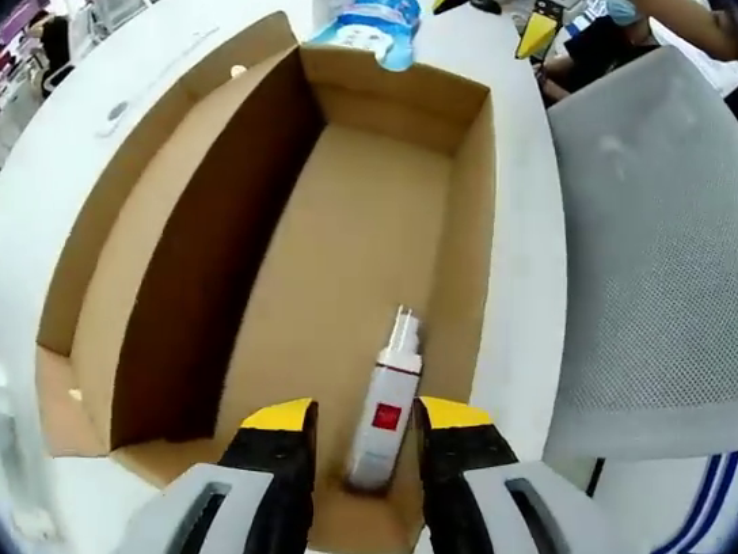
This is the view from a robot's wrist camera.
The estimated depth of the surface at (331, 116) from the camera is 23.2 cm.
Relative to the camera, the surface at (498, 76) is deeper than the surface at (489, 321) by 10.7 cm.
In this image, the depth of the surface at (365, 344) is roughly 19.3 cm.
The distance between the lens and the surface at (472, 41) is 34.8 cm.
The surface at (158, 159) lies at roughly 19.3 cm from the camera.
